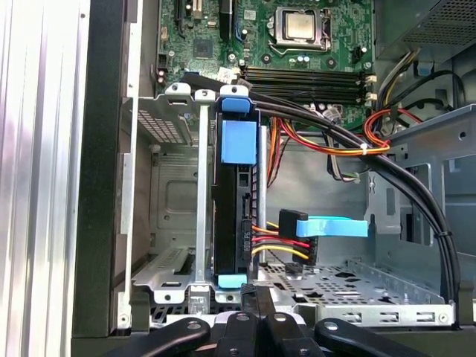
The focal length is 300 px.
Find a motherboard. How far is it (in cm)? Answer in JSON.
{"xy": [301, 51], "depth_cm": 33.4}
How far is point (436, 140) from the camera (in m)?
0.239
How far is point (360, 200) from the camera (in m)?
0.344
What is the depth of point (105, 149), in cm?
15.6
